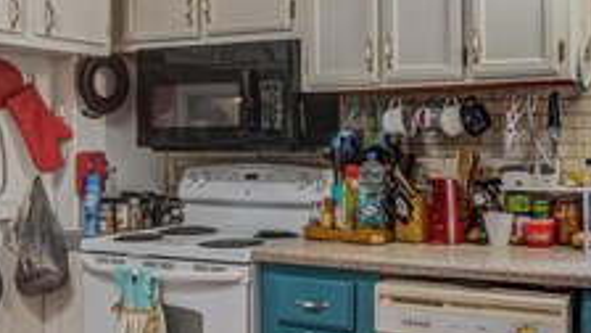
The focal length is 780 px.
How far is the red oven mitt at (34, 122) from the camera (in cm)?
325.0
